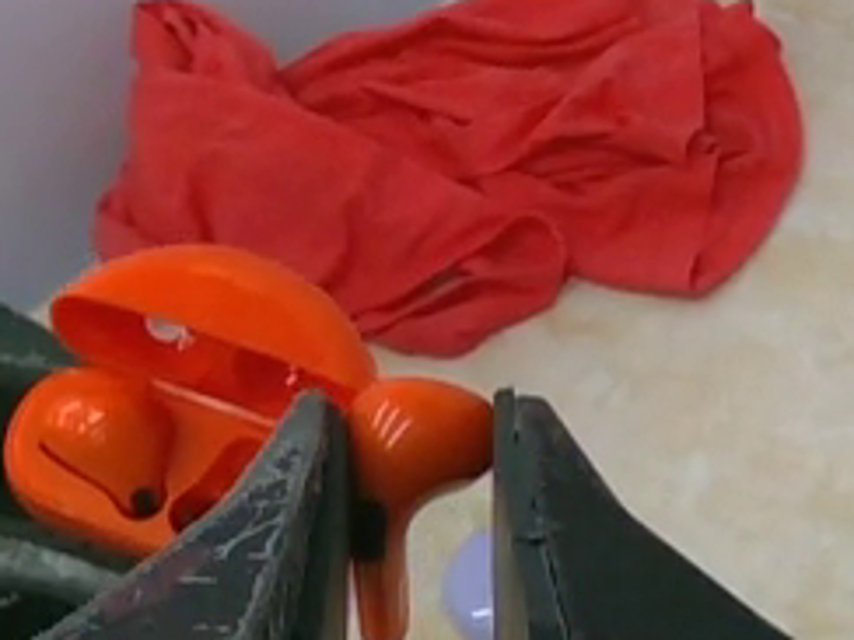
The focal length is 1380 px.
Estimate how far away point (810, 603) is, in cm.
46.7
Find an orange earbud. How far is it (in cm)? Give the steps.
Location: (89, 438)
Opposite edges: (86, 368), (92, 536)
Size in the image = √((92 − 86)² + (536 − 368)²) = 168 px
Physical size ≈ 2.2 cm
Depth = focal length × physical size ÷ size in the image = 1380 × 2.2 ÷ 168 = 18.1 cm
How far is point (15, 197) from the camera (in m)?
0.754
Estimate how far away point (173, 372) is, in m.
0.187
